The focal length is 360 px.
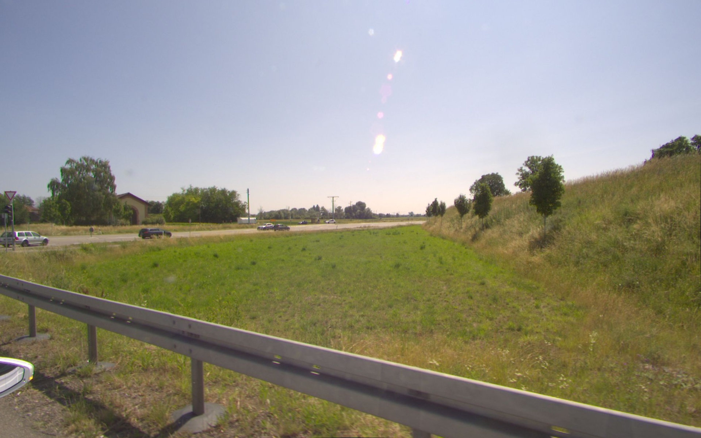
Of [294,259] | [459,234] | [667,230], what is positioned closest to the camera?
[667,230]

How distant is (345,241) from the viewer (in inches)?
2003

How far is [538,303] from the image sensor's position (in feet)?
47.1

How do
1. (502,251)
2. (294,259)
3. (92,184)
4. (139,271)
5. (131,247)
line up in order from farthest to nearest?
1. (92,184)
2. (131,247)
3. (294,259)
4. (502,251)
5. (139,271)

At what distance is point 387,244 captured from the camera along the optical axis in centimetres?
4498

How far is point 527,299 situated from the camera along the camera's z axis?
1599 centimetres

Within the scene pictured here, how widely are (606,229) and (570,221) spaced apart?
18.7ft

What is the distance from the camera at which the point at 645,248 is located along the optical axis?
15271 millimetres

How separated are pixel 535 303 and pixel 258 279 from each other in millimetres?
14356

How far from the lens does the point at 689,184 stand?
17.6 meters

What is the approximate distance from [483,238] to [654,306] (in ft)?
81.5

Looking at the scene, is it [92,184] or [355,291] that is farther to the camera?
[92,184]

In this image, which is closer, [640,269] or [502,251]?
[640,269]

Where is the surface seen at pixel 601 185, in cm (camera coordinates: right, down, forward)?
(1824, -277, 2607)

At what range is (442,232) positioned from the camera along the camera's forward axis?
5275cm

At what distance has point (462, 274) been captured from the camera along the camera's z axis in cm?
2168

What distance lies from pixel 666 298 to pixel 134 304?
19749mm

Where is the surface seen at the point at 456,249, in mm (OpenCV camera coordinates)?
(10897, 2382, 37122)

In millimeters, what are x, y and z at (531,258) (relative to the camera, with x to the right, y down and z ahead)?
(10353, 1816, 20551)

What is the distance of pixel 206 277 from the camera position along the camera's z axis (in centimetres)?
1967

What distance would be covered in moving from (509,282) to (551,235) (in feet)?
23.3

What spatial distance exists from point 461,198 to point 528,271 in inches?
1307

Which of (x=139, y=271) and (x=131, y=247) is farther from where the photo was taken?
(x=131, y=247)
